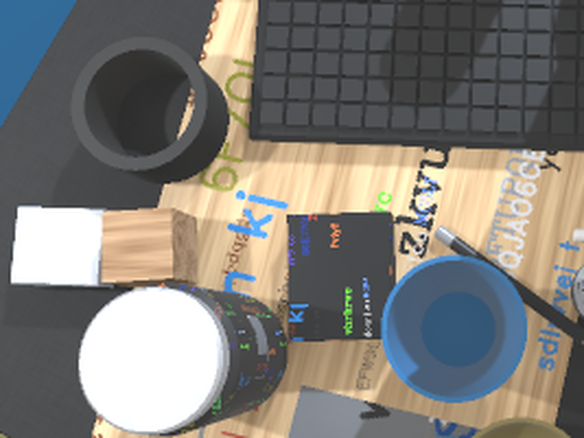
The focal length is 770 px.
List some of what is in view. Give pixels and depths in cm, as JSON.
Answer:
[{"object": "jar", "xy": [180, 358], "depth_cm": 43.3}, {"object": "box", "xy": [57, 248], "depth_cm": 58.6}]

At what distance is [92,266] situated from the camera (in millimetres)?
578

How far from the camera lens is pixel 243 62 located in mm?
600

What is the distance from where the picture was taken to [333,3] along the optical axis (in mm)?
572

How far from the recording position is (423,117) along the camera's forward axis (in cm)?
54.4

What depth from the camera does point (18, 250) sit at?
592 mm

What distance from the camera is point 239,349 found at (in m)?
0.447

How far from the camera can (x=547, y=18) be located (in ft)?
1.750

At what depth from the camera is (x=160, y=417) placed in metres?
0.430
